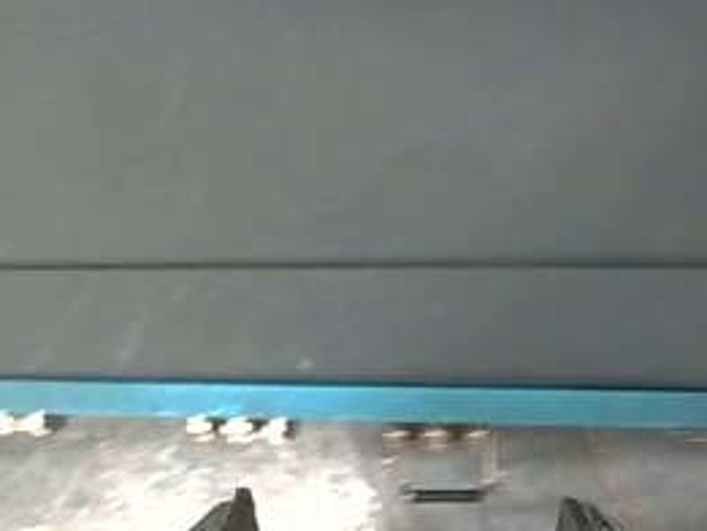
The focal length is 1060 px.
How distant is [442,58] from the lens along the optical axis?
0.461ft

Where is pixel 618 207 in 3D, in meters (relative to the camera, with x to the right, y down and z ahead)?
(0.034, -0.007, 0.135)

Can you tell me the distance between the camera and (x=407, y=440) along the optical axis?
0.18m

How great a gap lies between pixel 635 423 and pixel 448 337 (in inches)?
1.06

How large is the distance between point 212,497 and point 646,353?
0.310 ft

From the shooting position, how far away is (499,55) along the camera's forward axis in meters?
0.14

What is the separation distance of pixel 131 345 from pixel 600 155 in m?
0.07

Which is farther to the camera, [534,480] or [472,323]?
[534,480]

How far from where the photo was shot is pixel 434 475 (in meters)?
0.19

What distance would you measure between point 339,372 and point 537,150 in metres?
0.04

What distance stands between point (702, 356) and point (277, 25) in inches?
2.77

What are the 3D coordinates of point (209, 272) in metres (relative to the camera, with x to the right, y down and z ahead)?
(-0.019, 0.001, 0.147)

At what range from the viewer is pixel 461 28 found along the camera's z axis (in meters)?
0.14

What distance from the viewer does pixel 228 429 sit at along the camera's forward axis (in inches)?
6.89

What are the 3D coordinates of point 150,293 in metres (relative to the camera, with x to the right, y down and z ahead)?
(-0.028, 0.004, 0.149)

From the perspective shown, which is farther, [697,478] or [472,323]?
[697,478]

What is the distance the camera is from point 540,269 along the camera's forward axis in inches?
5.41

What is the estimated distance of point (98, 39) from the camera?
151 mm

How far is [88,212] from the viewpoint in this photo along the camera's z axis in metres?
0.15

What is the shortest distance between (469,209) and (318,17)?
0.03 metres
